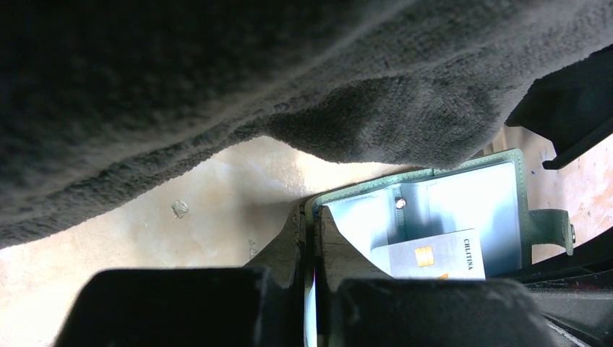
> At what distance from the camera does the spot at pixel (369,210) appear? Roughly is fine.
155 millimetres
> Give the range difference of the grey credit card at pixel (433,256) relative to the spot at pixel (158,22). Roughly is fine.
119 millimetres
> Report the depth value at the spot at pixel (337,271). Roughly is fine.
75 millimetres
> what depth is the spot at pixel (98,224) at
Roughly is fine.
118 millimetres
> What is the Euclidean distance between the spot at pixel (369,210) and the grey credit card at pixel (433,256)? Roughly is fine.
39 millimetres
